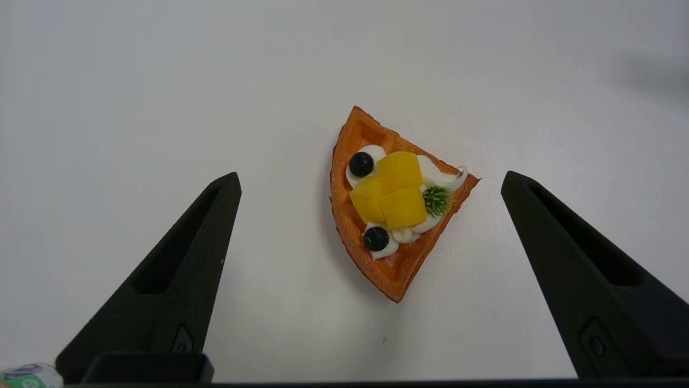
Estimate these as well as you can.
The bread at [396, 201] lies at roughly 16.7 cm from the camera.
Looking through the camera, pixel [251, 50] is about 24.4 cm away.
Seen from the camera, of pixel [325, 51] and pixel [309, 360] the further one is pixel [325, 51].
Taking depth into account, pixel [251, 50] and the bread at [396, 201] are 16.1 cm apart.
Measured from the camera, pixel [190, 181] is 22.9 cm away.
